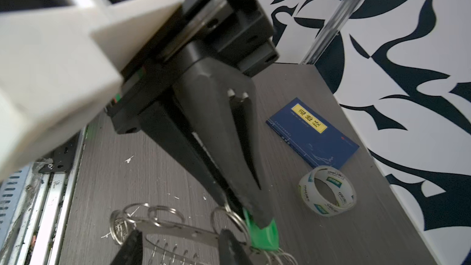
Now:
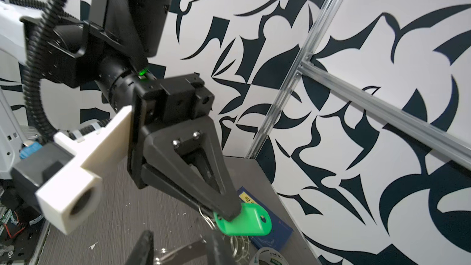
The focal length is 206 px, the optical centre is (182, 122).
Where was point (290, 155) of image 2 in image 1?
[371, 55]
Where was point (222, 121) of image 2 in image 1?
[276, 15]
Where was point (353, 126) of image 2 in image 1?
out of view
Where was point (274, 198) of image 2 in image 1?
[336, 111]
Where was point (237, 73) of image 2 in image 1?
out of view
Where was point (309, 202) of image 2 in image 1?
[388, 115]
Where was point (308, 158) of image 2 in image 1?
[401, 57]
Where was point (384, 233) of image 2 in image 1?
out of view
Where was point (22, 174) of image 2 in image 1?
moved
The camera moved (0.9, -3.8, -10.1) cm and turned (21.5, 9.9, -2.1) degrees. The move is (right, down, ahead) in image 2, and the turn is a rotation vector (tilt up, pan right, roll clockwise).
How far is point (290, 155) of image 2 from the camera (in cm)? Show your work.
Match in image 1: (371, 55)
Lens distortion: small
Corrected for the turn = (371, 55) rotated by (-21.5, -9.9, 2.1) degrees = (309, 143)
Shift in x = 309 - 290 = 19 px
Pixels from centre = 309 - 182 = 127 px
Depth = (focal length * move right - pixels from centre * move ahead) / shift = (206 * 0.9 - 127 * (-10.1)) / 19 = (185.4 - (-1282.7)) / 19 = 1468.1 / 19 = 77.3 cm
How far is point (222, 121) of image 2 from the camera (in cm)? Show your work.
Match in image 1: (276, 15)
Lens distortion: small, but non-square pixels can throw off triangulation
Estimated depth ≈ 84.4 cm
